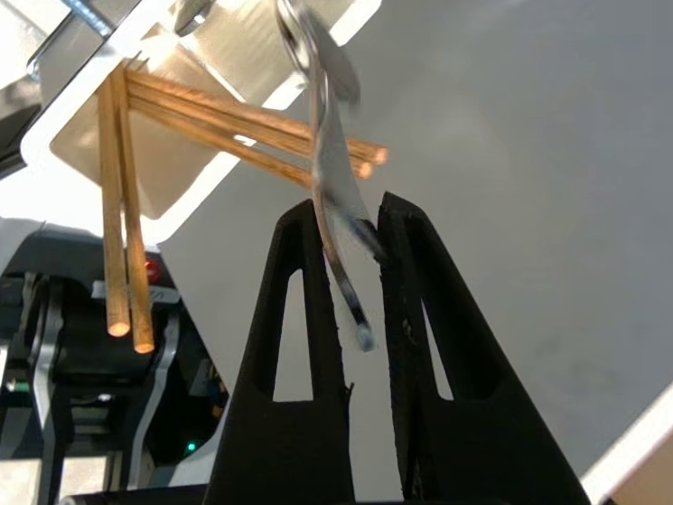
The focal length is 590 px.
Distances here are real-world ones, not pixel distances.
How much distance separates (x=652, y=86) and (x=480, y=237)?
7.5 cm

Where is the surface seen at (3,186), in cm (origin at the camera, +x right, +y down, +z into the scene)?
(-34.3, -6.8, 58.1)

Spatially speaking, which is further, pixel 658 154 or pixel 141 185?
pixel 141 185

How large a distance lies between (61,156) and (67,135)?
0.011 meters

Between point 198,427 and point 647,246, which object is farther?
point 198,427

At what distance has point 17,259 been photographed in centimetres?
60.9

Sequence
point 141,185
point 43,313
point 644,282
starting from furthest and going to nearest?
point 43,313, point 141,185, point 644,282

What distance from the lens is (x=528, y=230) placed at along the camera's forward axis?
20.8 cm

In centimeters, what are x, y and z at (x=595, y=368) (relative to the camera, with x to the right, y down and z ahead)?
(7.3, 3.3, 17.1)

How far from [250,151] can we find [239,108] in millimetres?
21

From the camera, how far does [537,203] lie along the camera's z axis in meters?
0.210

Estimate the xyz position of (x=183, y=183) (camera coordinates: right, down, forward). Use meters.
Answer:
(-0.070, -0.031, 0.264)

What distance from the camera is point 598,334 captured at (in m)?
0.175

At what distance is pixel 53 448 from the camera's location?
2.376 ft

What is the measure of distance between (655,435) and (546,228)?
0.073 metres

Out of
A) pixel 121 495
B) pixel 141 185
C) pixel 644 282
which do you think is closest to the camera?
pixel 644 282

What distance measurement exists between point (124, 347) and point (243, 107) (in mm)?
574

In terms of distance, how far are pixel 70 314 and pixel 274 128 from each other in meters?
0.566

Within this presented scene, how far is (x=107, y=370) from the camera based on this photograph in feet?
2.468

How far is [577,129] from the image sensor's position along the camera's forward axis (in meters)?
0.213

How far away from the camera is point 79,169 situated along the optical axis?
0.797ft

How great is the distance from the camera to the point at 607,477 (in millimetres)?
159
